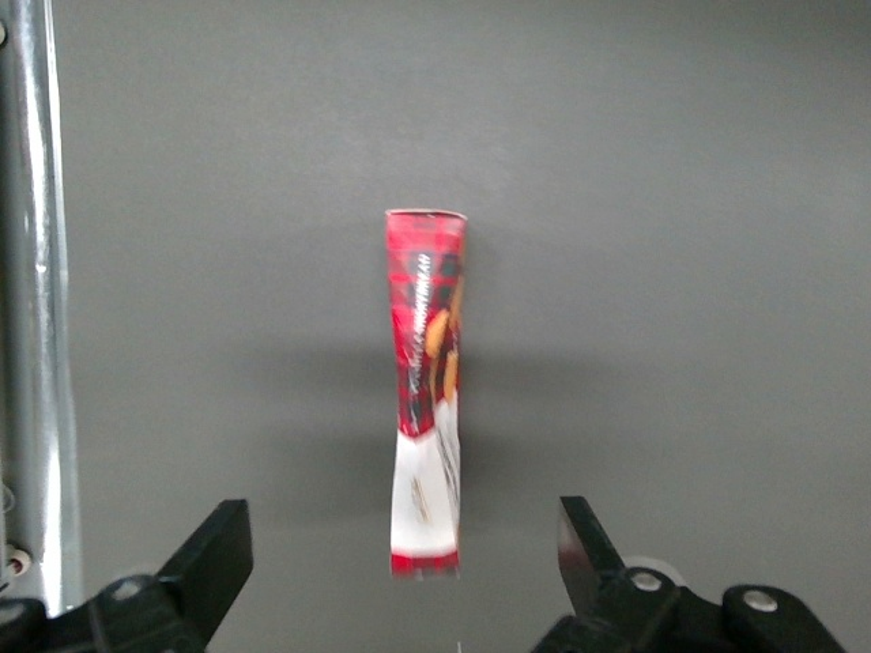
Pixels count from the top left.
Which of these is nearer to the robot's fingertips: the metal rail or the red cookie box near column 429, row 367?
the red cookie box
